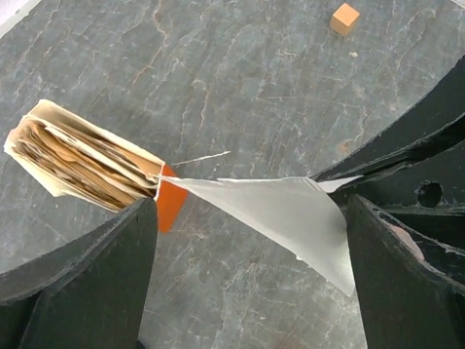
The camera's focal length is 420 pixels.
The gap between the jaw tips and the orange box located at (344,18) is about 17 inches.
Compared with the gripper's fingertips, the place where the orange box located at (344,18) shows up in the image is higher.
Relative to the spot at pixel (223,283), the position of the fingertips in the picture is higher.
